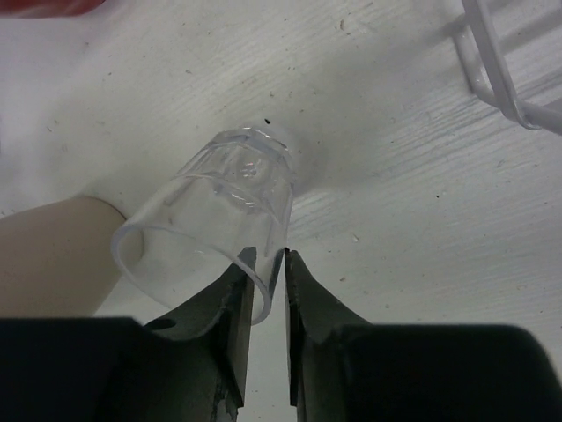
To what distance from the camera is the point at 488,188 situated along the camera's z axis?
162 mm

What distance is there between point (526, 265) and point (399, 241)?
0.214ft

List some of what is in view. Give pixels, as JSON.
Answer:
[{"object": "small clear glass", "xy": [219, 220]}]

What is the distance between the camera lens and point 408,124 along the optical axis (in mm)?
159

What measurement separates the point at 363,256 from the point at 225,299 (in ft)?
0.398

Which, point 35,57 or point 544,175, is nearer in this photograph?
point 544,175

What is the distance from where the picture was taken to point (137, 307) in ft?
0.845

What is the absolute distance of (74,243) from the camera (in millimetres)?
177

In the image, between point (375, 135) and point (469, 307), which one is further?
point (469, 307)

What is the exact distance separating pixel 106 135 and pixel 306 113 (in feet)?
0.386

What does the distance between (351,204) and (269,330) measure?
0.111 metres

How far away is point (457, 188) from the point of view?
0.166 metres

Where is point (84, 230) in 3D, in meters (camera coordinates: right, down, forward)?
(-0.107, 0.011, 0.188)

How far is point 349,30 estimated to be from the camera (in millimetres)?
148

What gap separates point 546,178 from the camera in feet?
0.507

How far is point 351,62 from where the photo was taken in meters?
0.153

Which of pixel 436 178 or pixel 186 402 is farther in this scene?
pixel 436 178

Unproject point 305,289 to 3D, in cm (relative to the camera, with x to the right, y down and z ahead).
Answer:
(0.7, 2.2, 9.5)
